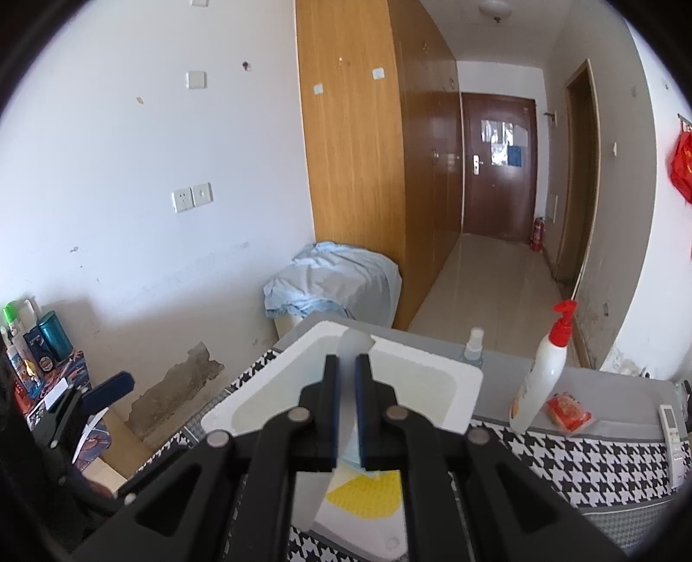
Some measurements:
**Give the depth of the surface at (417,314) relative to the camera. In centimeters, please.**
184 cm

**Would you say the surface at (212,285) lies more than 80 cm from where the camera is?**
yes

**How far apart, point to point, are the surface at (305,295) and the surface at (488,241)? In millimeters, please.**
2892 mm

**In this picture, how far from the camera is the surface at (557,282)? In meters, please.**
2.05 m

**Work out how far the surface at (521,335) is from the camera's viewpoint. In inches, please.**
59 in

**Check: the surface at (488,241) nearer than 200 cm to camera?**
no

